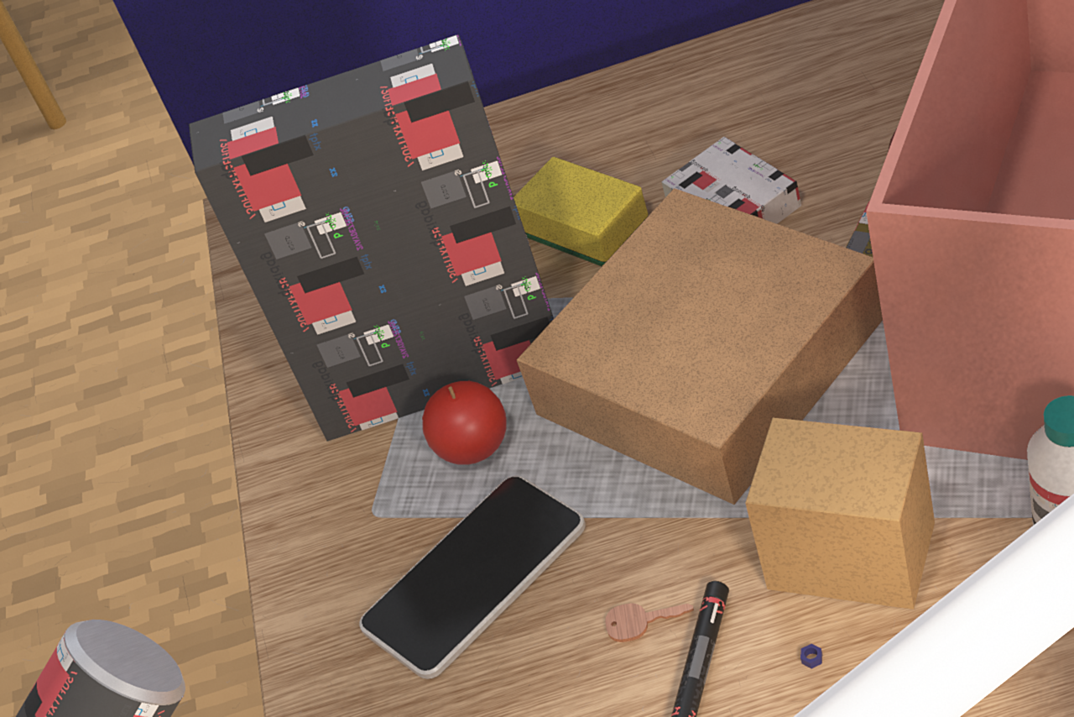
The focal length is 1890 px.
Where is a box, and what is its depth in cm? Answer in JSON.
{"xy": [842, 511], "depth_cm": 115.2}
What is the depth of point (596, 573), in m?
1.285
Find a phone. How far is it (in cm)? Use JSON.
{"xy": [471, 576], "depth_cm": 129.7}
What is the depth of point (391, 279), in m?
1.330
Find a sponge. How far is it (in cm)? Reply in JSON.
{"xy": [580, 210], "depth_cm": 148.1}
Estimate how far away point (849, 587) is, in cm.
120.8
